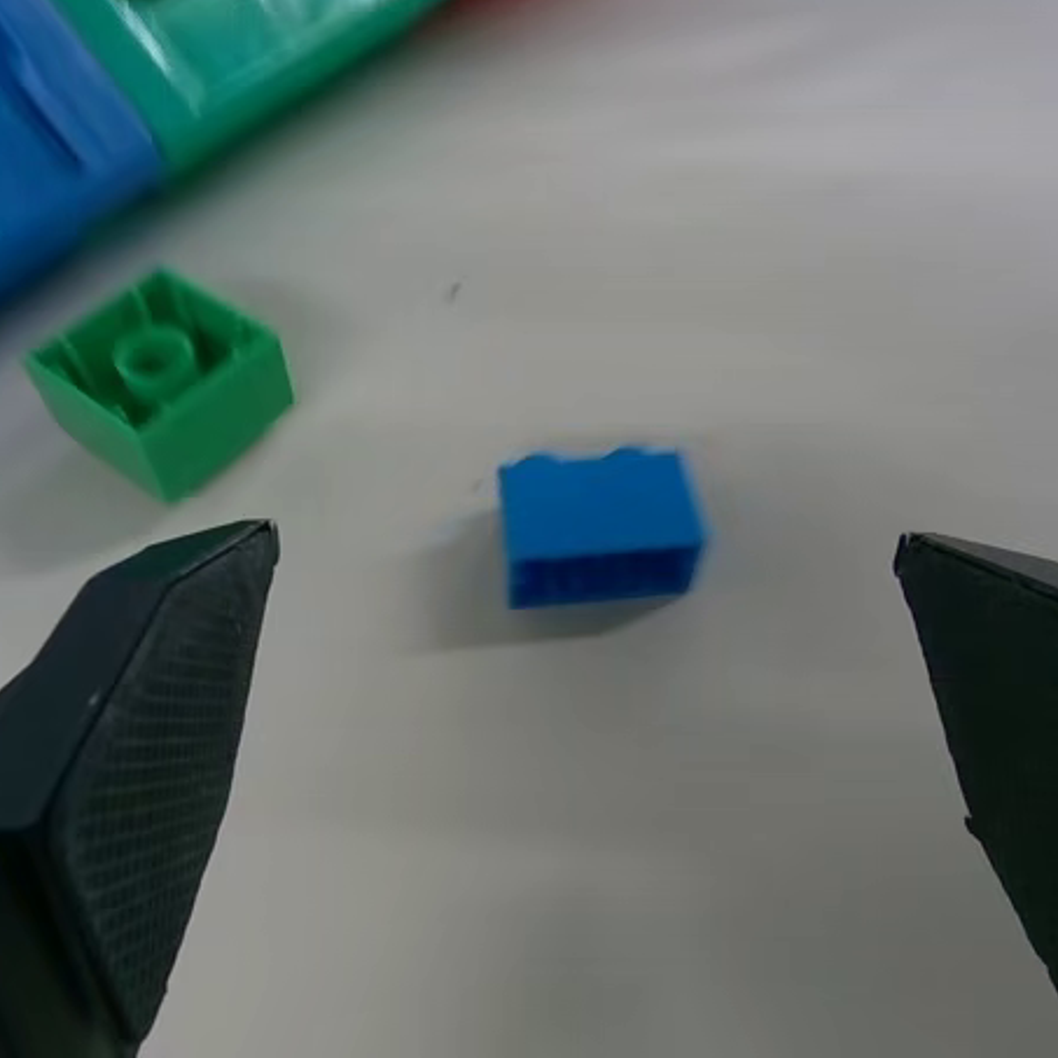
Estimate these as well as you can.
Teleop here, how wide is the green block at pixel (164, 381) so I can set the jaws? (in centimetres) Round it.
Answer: 4 cm.
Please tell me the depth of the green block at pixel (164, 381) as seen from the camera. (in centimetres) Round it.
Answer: 17 cm.
